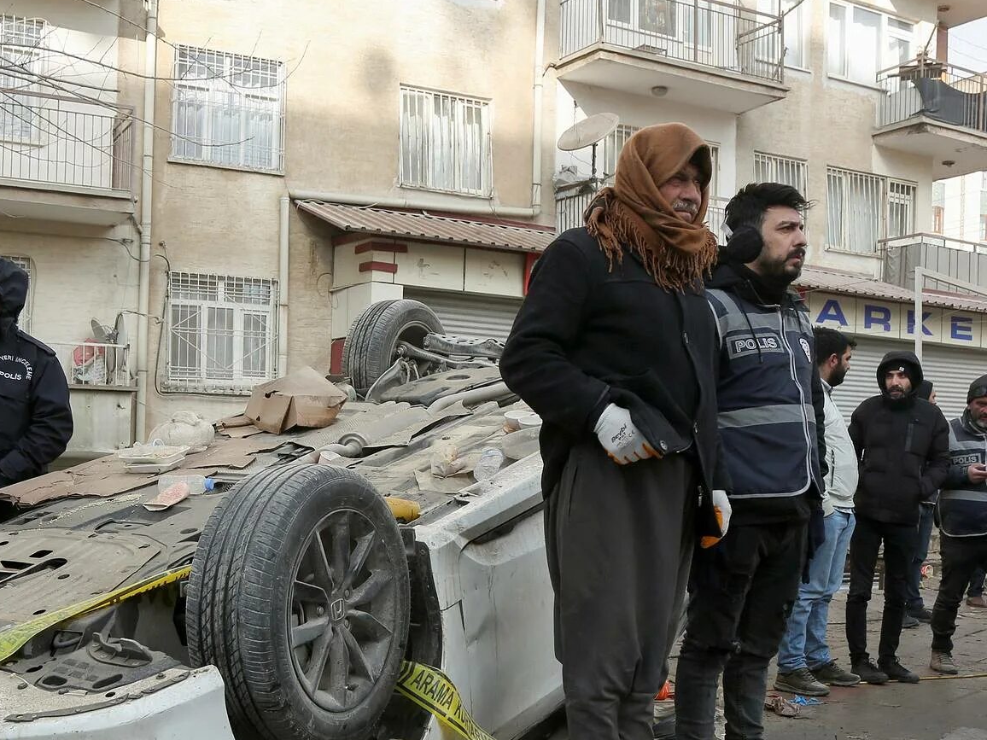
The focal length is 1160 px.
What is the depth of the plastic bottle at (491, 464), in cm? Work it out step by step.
Opposite edges: (498, 448), (480, 482)
Real size ~ 13.4 cm
Apparent size = sqrt((498 - 480)**2 + (482 - 448)**2) = 38 px
Depth = focal length * real size / apparent size = 1160 * 13.4 / 38 = 409.1 cm
